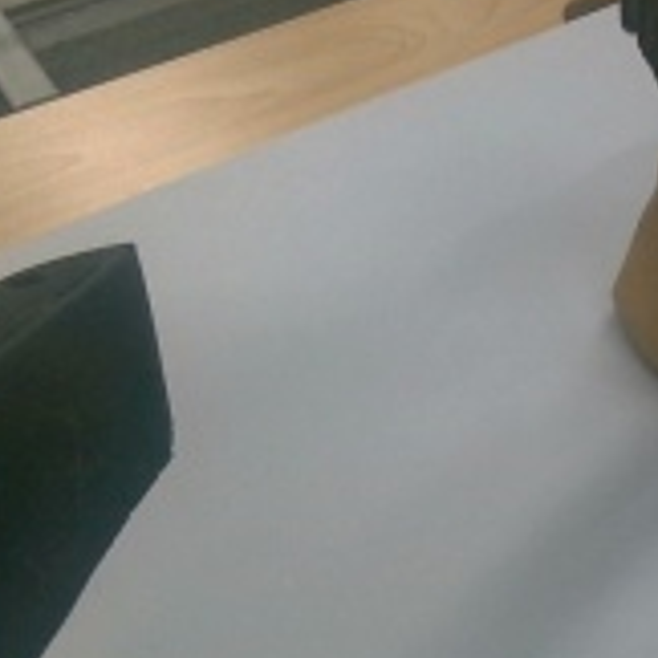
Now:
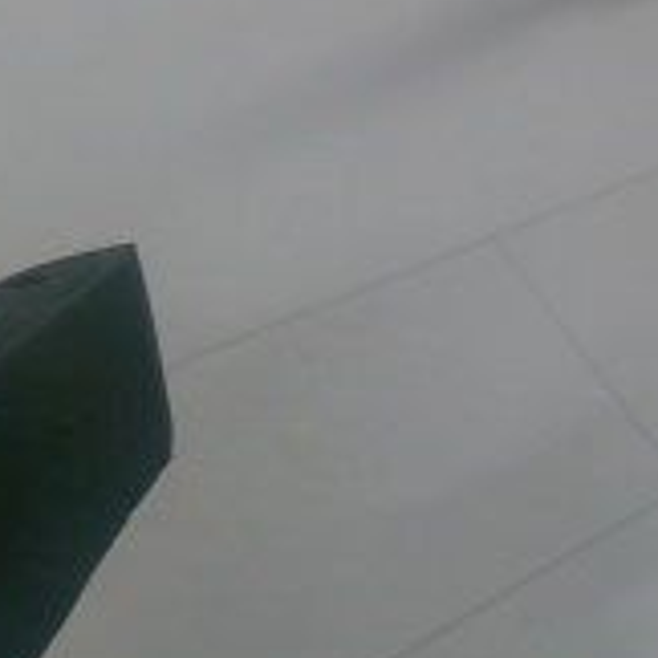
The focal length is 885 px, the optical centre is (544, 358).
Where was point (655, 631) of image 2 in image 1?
out of view
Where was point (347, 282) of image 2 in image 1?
out of view
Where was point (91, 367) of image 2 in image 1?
on the gripper
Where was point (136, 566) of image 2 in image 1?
out of view
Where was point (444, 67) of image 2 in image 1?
out of view
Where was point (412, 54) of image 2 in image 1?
out of view
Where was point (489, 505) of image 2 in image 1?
out of view
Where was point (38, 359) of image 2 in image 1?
on the gripper
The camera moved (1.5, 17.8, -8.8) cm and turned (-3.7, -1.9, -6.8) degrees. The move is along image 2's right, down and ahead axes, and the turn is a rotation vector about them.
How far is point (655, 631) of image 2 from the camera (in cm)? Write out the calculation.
Same point in image 1: out of view, so can't triangulate
Estimated depth ≈ 20.1 cm
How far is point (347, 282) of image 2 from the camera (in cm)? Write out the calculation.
Same point in image 1: out of view, so can't triangulate
Estimated depth ≈ 24.4 cm
